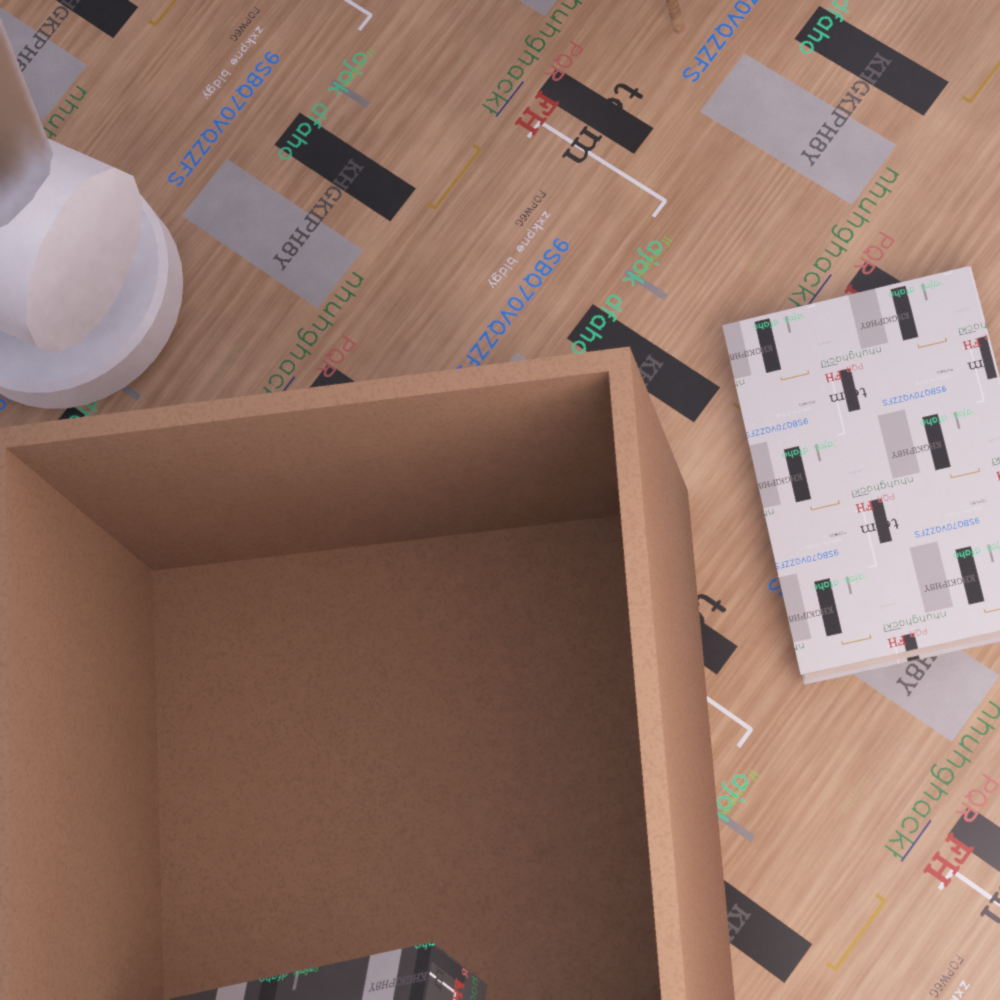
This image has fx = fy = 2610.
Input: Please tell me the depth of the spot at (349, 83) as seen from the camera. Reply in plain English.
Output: 1.47 m, roughly.
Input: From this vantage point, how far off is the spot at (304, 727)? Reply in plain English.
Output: Close to 1.36 m.
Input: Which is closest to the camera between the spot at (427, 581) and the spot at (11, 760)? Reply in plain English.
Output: That would be the spot at (11, 760).
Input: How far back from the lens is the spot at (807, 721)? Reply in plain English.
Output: It's about 1.31 m away.
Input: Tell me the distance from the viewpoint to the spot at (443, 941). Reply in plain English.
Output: The spot at (443, 941) sits about 1.31 m away.
